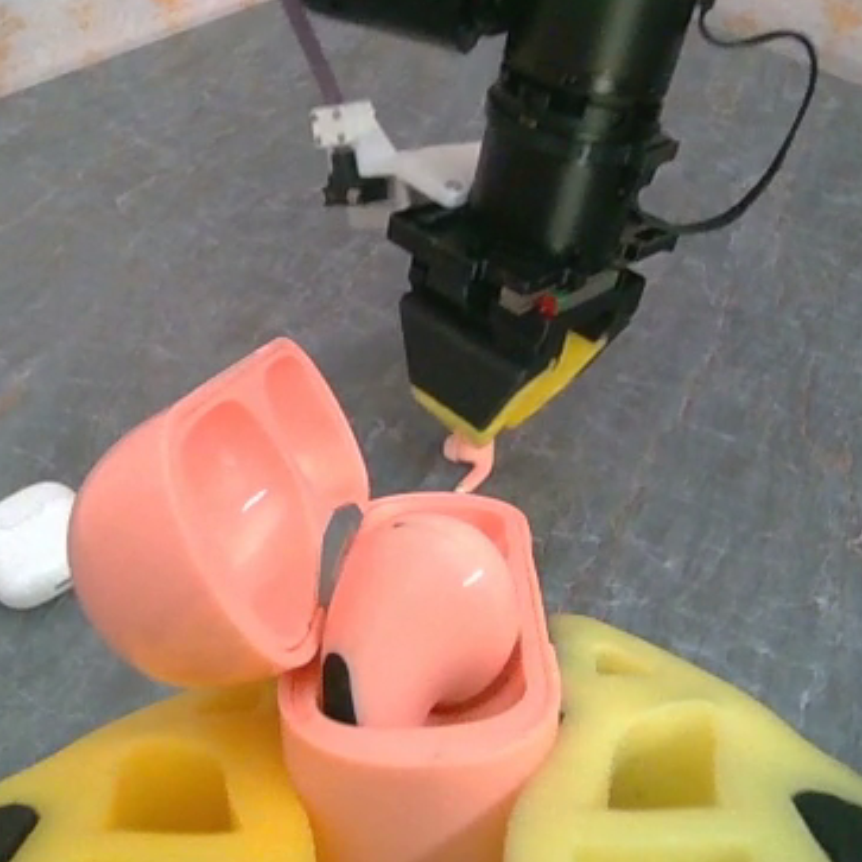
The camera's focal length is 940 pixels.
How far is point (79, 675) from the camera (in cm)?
33.1
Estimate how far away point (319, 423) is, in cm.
11.1
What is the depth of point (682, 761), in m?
0.07
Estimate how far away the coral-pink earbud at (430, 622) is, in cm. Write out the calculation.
Actual size: about 1.5 cm
Edge pixels: (326, 622), (518, 622)
Size in pixels = 518 - 326 = 192 px
Distance from the camera = focal length * actual size / size in pixels = 940 * 1.5 / 192 = 7.3 cm
